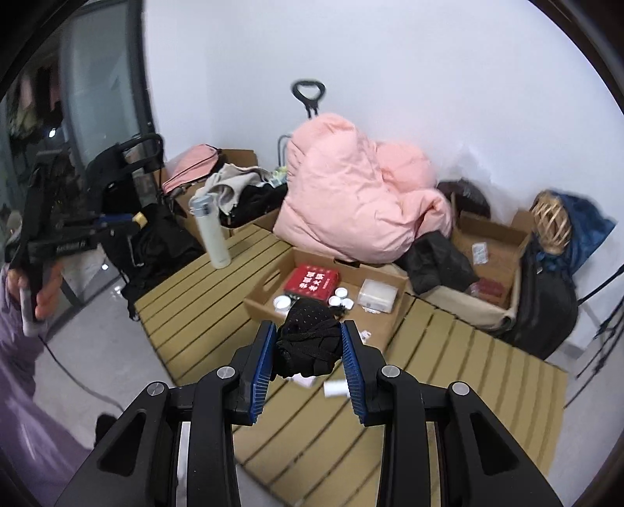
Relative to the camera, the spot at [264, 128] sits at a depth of 122 centimetres.
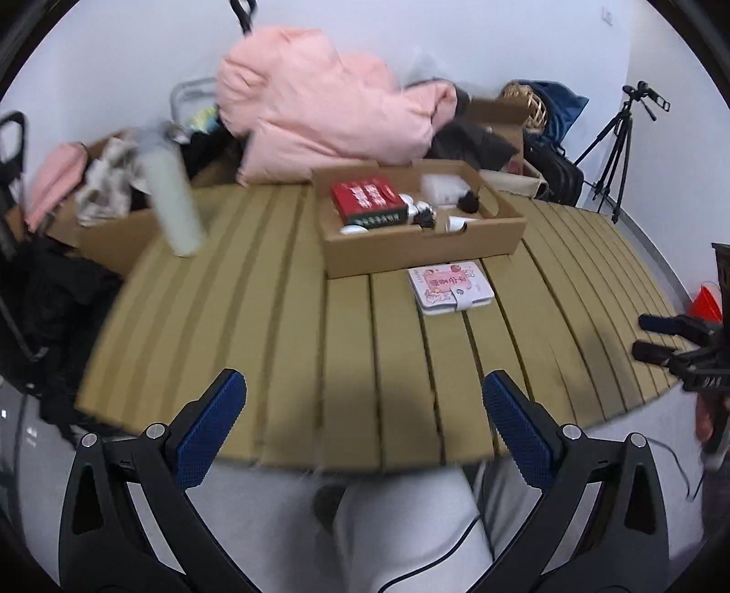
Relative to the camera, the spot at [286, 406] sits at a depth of 25 centimetres.
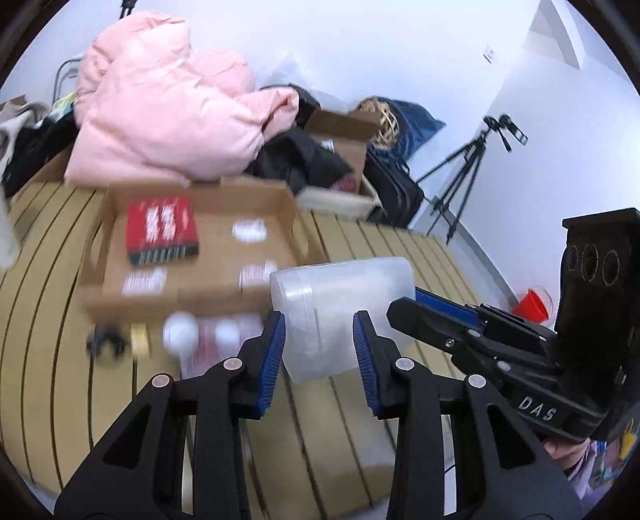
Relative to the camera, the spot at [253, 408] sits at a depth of 6 centimetres.
